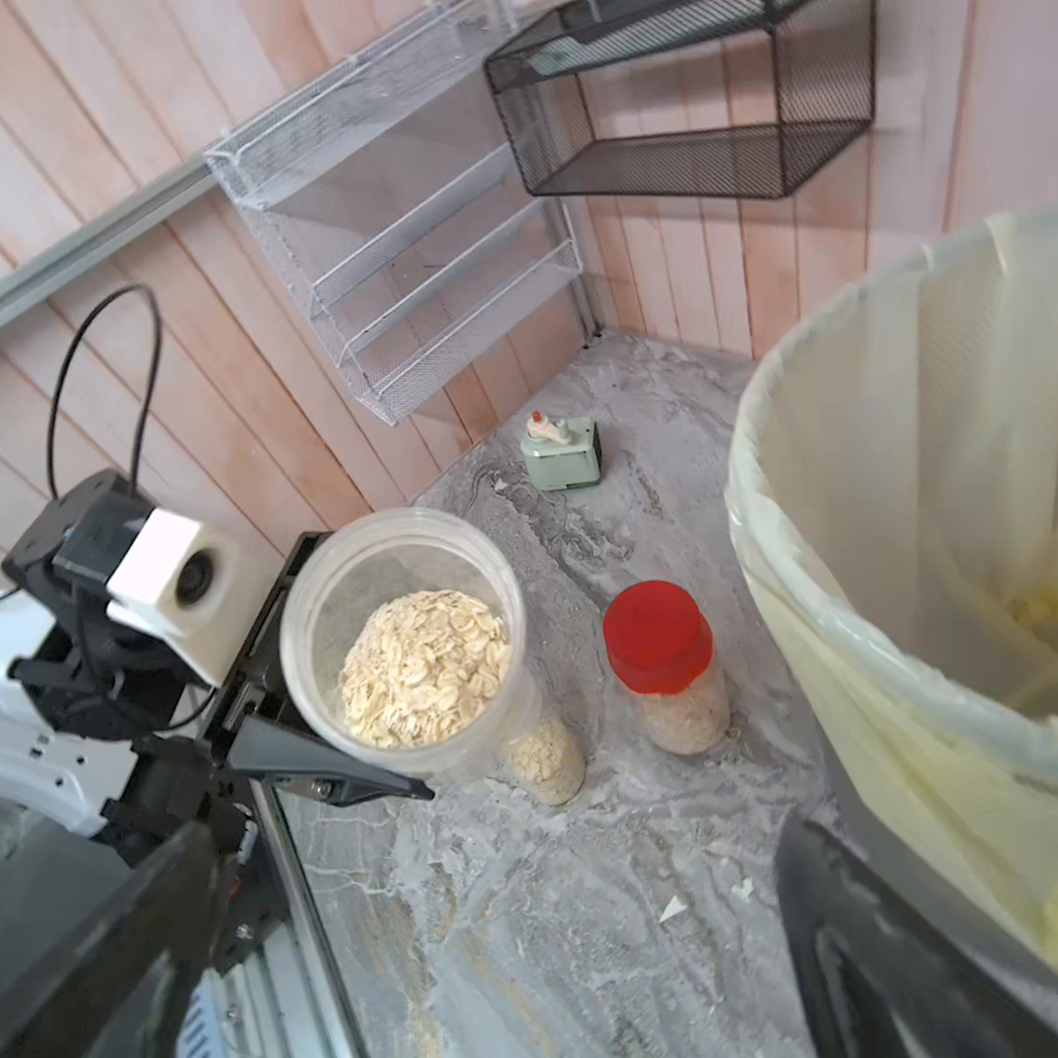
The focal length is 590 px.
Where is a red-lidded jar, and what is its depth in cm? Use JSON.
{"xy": [659, 641], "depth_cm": 38.3}
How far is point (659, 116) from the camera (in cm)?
62.8
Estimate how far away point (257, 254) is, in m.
0.683
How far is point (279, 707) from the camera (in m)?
0.246
